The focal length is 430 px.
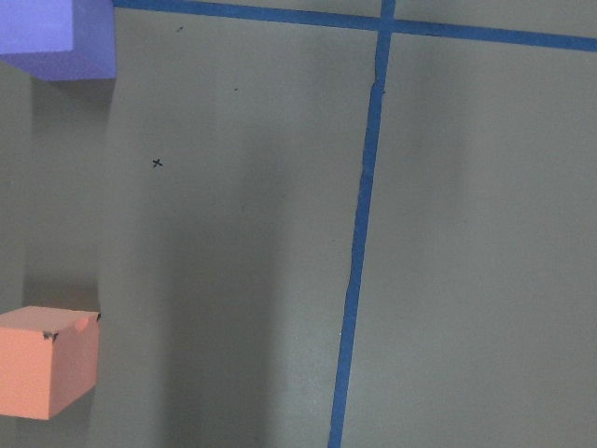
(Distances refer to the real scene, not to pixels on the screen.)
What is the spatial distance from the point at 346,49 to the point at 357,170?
9.2 centimetres

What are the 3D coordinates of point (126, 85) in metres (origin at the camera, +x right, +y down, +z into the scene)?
(-0.137, -0.108, 0.340)

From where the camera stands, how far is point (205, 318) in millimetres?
341

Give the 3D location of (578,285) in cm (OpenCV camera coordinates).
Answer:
(21.2, 4.8, 32.7)

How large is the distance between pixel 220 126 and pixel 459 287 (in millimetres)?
223

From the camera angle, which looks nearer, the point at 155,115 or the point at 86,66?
the point at 86,66

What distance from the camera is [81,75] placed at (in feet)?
1.084

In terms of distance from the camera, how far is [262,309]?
33.9 cm

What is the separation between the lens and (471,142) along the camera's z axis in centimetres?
32.8

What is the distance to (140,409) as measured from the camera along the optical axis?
34.6 centimetres

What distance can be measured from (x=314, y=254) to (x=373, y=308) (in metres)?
0.062

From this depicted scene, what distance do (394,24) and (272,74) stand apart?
3.91 inches

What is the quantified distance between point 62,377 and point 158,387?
0.074 meters

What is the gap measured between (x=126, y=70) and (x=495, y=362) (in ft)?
1.202

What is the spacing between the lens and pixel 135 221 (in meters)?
0.342

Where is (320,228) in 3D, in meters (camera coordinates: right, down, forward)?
(0.016, 0.004, 0.335)

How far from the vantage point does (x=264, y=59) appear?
13.14 inches

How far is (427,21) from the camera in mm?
327

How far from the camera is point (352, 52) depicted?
1.084 feet
